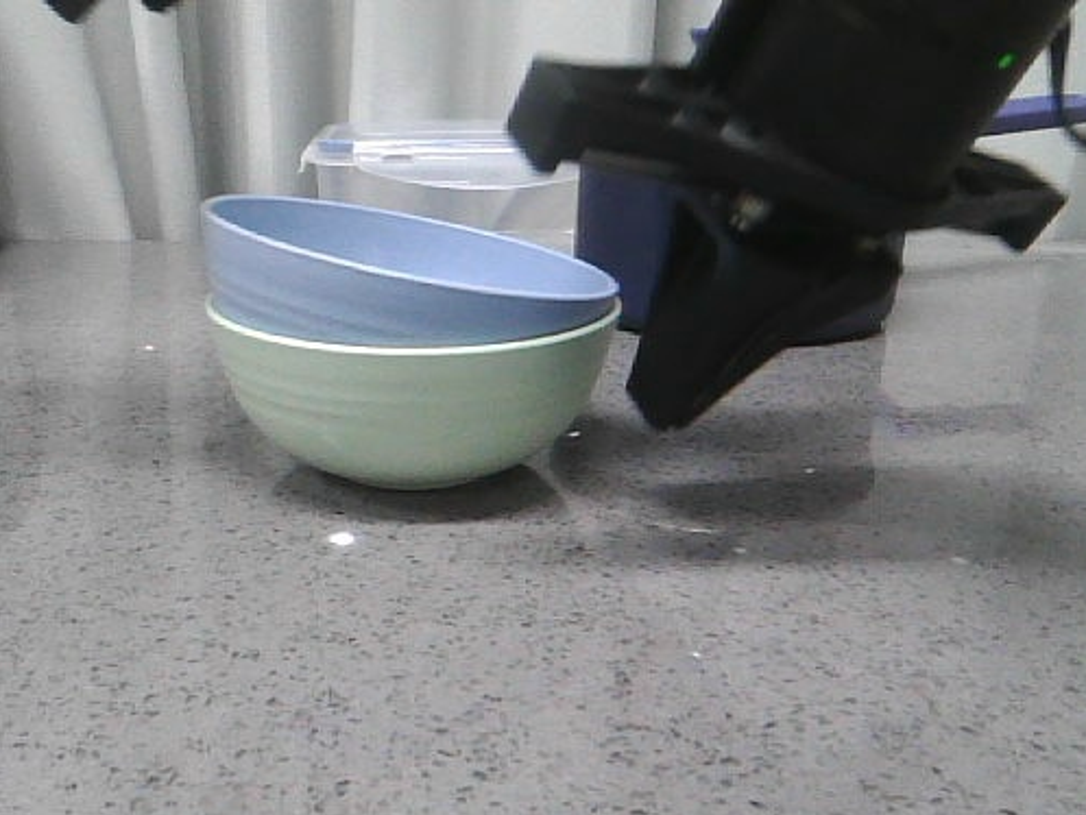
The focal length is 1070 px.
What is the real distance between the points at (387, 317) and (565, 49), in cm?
52.3
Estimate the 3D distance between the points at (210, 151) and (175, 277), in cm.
13.5
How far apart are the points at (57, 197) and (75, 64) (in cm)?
8.7
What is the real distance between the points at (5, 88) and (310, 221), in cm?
42.9
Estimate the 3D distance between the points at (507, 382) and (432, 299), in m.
0.033
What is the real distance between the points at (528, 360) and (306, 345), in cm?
6.2
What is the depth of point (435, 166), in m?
0.617
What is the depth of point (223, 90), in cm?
79.3
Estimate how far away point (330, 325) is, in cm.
29.1
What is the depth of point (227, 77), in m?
0.772
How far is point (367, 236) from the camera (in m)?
0.401
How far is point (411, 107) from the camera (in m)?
0.734
